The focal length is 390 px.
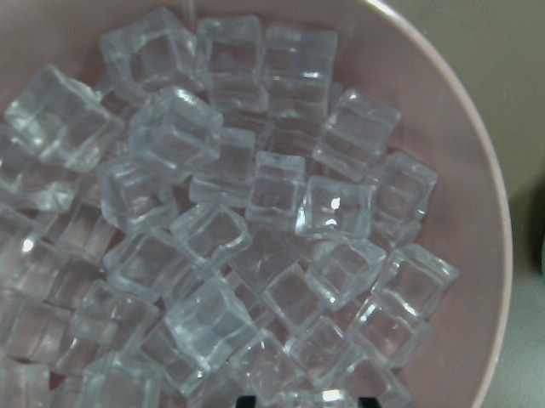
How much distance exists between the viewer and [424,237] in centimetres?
16.3

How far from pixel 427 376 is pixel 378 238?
0.060 m

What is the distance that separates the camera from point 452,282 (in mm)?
155

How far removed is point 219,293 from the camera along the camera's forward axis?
151 mm

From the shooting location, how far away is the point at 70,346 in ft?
0.478

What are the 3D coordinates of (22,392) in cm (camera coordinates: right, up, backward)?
(-8.6, -6.5, -13.3)

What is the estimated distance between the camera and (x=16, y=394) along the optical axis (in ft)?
0.432

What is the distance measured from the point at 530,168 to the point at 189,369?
0.846 feet

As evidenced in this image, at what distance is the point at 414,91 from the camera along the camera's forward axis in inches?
5.14

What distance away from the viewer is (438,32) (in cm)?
23.2

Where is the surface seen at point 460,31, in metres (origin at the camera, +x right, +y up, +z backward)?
(0.113, 0.104, -0.237)

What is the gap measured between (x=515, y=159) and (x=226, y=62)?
0.229 m

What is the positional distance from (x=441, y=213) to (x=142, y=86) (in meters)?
0.119

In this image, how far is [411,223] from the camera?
15.6cm

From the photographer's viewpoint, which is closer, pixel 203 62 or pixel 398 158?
pixel 203 62

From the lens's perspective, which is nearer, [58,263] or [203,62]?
[203,62]

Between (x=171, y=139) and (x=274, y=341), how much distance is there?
3.50 inches

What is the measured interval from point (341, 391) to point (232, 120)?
11.4cm

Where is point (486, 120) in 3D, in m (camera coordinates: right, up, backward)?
(0.137, 0.053, -0.254)

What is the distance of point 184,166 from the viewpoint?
13.7 cm

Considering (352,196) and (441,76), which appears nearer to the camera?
(441,76)
